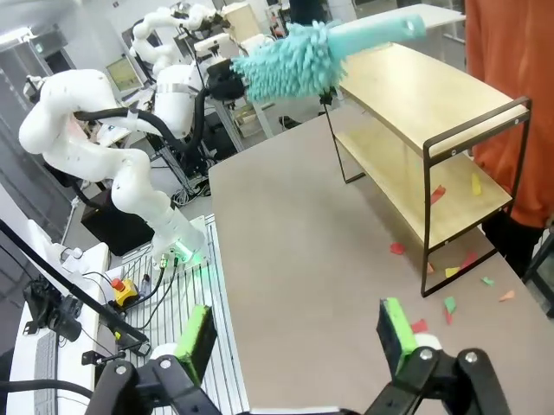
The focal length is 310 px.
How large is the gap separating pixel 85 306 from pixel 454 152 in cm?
115.7

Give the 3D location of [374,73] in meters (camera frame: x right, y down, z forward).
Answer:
(0.181, -0.257, 0.510)

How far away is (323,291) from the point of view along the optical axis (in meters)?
0.650

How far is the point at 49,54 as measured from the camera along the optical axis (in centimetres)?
366.3

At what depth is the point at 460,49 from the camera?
303.5cm

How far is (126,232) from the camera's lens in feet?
7.648

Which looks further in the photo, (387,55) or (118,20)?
(118,20)

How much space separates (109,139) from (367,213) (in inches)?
89.24

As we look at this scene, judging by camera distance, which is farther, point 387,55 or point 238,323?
point 238,323

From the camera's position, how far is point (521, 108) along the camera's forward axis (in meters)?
0.324

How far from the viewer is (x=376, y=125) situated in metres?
0.704

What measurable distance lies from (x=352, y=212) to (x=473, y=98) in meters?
0.439

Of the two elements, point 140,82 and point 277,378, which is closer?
point 277,378

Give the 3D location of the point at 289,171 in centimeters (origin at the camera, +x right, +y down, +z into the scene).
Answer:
(4.5, -13.5, 97.0)

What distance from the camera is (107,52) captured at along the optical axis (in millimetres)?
4109

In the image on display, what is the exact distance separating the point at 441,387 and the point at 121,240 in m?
2.660

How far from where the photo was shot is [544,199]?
1.883 ft
